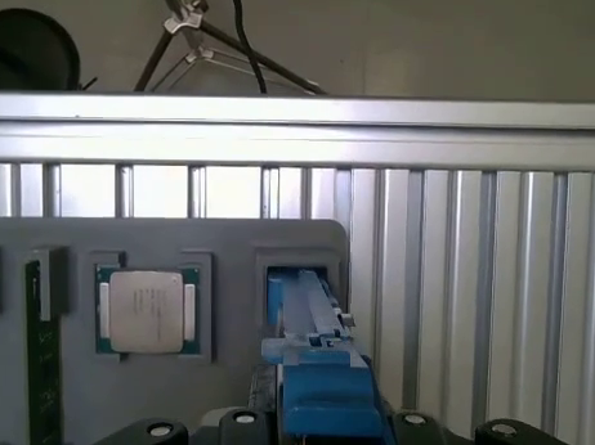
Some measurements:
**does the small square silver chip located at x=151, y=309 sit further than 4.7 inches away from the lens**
yes

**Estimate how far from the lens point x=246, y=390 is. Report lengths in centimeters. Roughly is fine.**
About 27 centimeters.

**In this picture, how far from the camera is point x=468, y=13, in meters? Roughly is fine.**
Looks like 1.12 meters.

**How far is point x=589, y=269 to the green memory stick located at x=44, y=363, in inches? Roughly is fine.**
They're about 12 inches apart.

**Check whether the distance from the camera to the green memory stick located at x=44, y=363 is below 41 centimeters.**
yes

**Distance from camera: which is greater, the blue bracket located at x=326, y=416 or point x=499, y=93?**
That would be point x=499, y=93.

